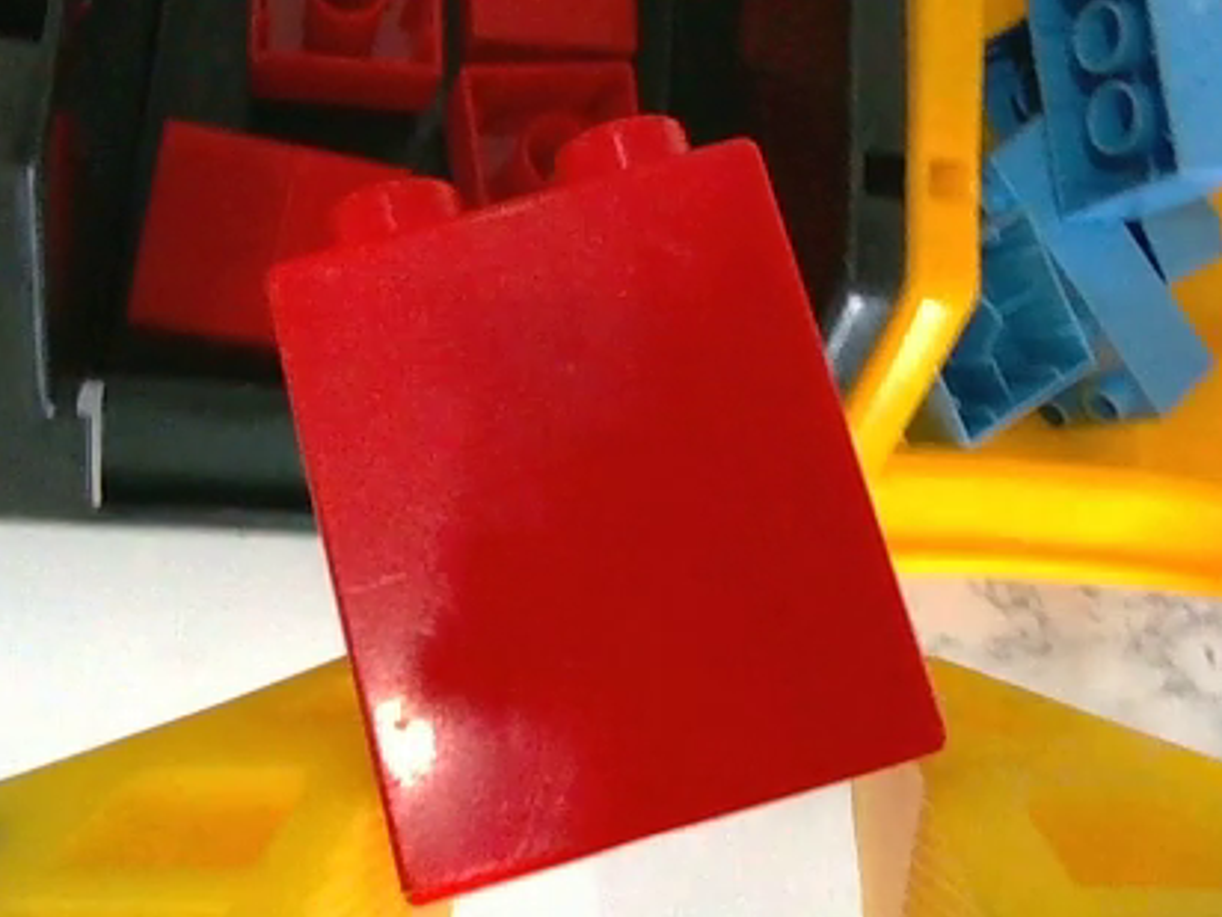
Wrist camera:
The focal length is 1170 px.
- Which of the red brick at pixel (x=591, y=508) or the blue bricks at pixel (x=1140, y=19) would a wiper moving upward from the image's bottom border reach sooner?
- The red brick.
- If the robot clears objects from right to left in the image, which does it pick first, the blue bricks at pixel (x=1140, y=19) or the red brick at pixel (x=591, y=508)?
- The blue bricks.
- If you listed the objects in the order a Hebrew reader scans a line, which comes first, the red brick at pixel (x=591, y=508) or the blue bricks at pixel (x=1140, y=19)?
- The blue bricks.
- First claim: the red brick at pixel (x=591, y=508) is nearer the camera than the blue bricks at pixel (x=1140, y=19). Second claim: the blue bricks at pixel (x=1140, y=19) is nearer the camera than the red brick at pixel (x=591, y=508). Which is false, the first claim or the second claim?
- The second claim.
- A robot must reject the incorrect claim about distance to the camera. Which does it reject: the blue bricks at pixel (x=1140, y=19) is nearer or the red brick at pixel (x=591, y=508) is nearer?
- The blue bricks is nearer.
